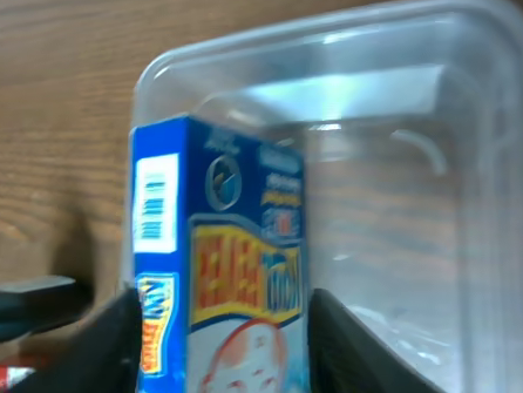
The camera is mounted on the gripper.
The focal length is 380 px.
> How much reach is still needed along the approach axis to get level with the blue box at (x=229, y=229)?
6.0 cm
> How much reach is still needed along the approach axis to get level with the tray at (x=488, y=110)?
11.0 cm
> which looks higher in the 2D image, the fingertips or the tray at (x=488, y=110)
The tray at (x=488, y=110)
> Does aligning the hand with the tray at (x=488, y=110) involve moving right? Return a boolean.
True
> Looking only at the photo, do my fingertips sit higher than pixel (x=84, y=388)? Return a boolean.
True
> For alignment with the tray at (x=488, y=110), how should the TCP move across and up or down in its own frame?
Right by 12.7 cm, up by 2.6 cm
